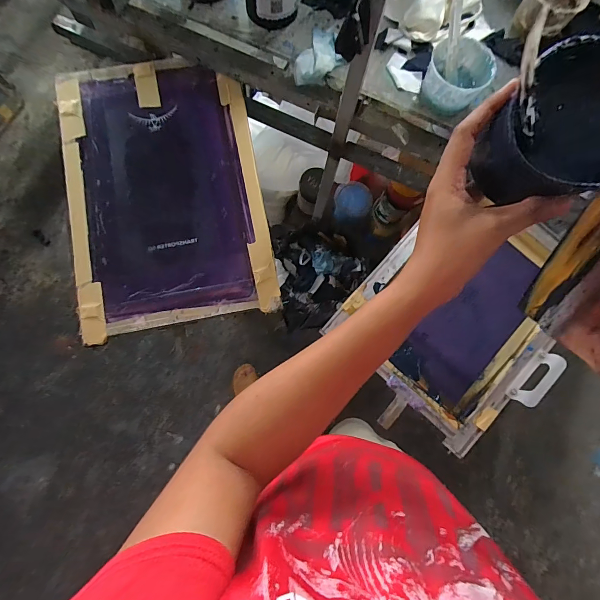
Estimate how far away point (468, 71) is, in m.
0.610
